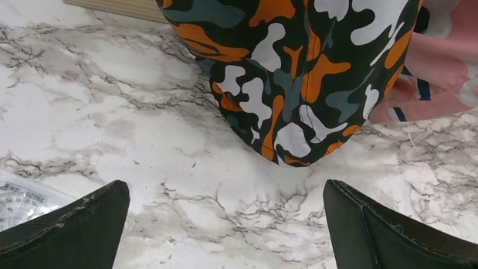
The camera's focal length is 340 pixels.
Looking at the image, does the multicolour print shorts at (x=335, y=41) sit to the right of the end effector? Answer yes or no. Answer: Yes.
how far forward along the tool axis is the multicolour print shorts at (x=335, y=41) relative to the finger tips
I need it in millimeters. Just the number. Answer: 76
